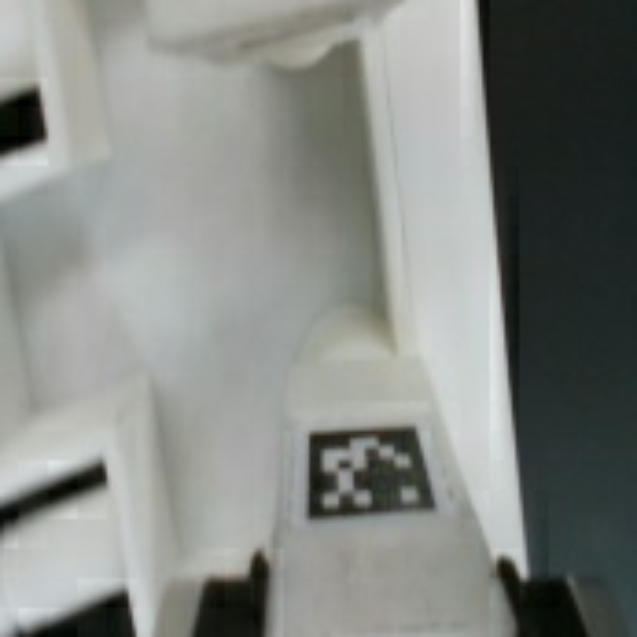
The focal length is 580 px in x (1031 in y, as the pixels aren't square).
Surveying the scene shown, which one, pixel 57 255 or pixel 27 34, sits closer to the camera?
pixel 27 34

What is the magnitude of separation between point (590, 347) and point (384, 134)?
0.246ft

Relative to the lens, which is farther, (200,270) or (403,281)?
(200,270)

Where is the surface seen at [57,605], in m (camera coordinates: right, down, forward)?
(-0.064, 0.040, 0.148)

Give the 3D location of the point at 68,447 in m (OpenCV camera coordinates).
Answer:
(-0.056, 0.016, 0.134)

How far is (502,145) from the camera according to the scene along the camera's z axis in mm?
151

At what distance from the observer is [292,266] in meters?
0.154

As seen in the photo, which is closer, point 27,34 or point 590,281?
point 27,34

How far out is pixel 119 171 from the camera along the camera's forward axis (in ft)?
0.492

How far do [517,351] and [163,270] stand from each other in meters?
0.096

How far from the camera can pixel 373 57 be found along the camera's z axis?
122mm

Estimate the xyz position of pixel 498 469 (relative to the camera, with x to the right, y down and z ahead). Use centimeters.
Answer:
(4.1, 1.9, 13.1)

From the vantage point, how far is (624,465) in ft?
0.534

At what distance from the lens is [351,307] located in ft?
0.505

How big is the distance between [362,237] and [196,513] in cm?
6.2

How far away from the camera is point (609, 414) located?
16.1 cm

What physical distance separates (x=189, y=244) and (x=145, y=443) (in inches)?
1.20

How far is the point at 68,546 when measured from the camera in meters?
0.147

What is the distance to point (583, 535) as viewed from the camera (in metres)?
0.165

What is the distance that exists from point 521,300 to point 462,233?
0.039 meters

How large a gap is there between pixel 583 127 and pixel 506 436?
55 millimetres
